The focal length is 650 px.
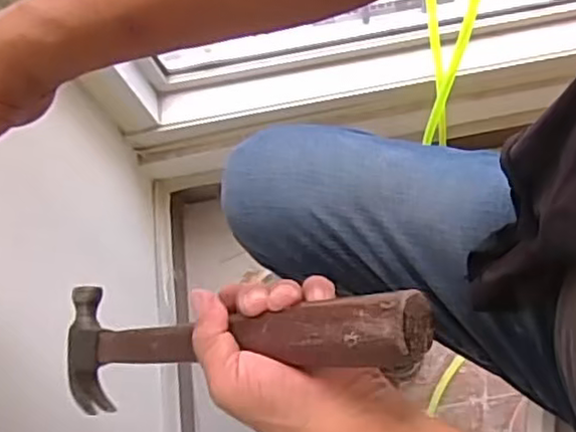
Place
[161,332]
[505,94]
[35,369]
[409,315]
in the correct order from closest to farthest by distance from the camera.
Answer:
1. [409,315]
2. [161,332]
3. [35,369]
4. [505,94]

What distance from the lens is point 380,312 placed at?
344 millimetres

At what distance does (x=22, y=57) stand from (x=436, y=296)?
1.094ft

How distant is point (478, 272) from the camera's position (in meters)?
0.476

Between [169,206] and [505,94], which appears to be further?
[169,206]

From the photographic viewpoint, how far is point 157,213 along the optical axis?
101.0 centimetres

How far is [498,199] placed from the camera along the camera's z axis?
0.493 m

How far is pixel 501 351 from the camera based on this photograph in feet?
1.674

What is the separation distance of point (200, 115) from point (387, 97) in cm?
25.6

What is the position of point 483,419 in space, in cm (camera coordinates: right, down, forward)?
(27.4, 28.2, 89.9)

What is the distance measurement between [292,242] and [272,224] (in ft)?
0.070

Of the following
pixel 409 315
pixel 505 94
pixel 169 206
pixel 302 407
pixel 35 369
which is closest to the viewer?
pixel 409 315

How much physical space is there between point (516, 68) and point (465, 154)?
392 mm

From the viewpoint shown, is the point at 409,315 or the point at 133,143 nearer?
the point at 409,315

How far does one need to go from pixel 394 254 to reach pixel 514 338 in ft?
0.376

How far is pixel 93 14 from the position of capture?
1.038ft

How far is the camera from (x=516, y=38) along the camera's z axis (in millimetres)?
863

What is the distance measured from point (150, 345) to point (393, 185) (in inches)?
8.40

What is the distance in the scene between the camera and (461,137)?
979 millimetres

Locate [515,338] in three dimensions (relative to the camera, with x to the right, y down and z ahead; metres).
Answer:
(0.180, 0.096, 0.502)

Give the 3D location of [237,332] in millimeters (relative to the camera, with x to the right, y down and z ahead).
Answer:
(-28, 72, 424)

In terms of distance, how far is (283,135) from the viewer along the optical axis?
0.553 meters

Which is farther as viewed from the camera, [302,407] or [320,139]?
[320,139]
